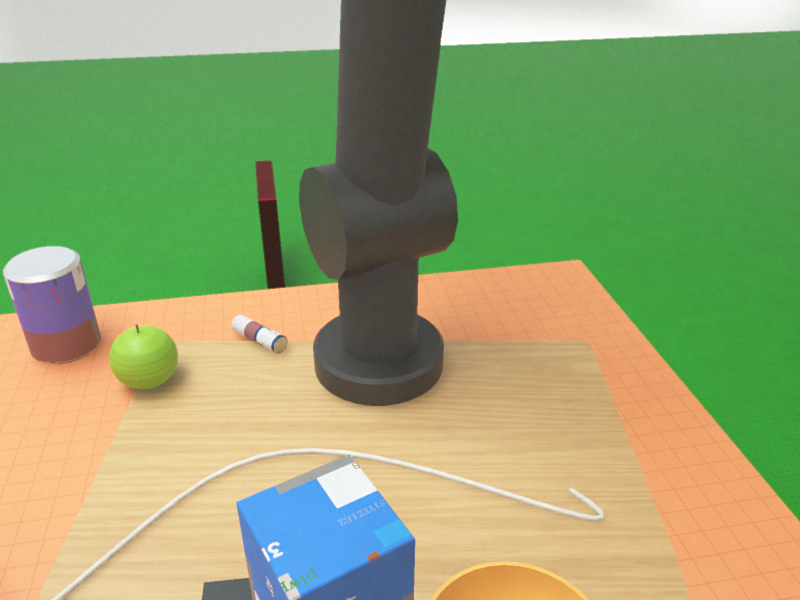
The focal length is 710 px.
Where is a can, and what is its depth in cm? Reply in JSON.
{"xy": [53, 304], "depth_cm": 73.5}
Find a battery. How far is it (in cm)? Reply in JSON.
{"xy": [259, 333], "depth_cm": 79.4}
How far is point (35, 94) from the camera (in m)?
3.936
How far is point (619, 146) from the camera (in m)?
3.292
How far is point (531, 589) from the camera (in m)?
0.509
